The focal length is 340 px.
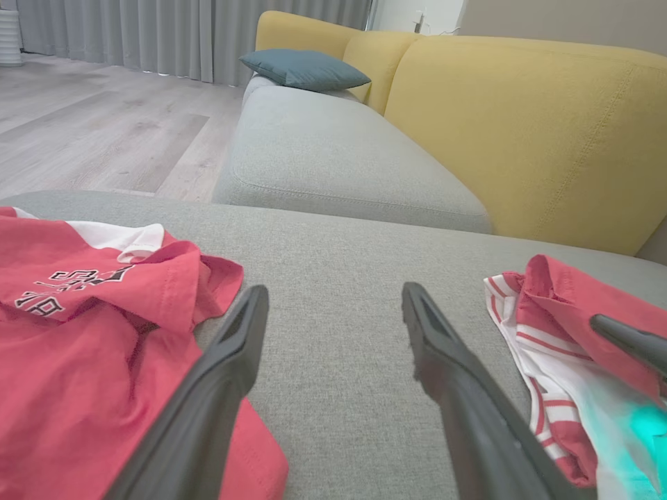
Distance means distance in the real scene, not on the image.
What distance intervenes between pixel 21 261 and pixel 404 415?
26.4 centimetres

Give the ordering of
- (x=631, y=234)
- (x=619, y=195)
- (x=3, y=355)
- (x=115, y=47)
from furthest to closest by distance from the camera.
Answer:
(x=115, y=47)
(x=631, y=234)
(x=619, y=195)
(x=3, y=355)

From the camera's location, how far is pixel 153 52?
3.113m

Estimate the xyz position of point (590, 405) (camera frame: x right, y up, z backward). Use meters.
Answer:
(0.159, -0.096, -0.201)

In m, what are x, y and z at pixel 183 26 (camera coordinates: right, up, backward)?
(-1.335, 1.997, -3.049)

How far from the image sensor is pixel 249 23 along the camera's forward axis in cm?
314.8

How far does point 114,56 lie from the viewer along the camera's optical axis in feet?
10.087

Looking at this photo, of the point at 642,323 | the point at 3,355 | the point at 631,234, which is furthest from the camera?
the point at 631,234

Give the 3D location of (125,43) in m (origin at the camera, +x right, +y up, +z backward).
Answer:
(-1.867, 1.860, -3.042)

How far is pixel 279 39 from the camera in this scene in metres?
2.517

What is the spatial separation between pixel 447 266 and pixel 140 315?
29.6cm

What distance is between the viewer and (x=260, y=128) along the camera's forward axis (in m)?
0.809

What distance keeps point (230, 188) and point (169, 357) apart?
0.451 meters

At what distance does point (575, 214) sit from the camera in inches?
25.11

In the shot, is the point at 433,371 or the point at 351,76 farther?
the point at 351,76

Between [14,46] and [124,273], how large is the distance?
337.5cm

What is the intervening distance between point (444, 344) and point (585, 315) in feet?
0.678

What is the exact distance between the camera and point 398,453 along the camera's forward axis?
186 millimetres

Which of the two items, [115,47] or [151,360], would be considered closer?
[151,360]

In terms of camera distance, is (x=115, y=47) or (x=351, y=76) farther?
(x=115, y=47)

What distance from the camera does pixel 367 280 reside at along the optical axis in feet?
1.033

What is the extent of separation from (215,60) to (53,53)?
1412 mm

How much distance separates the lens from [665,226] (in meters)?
0.695
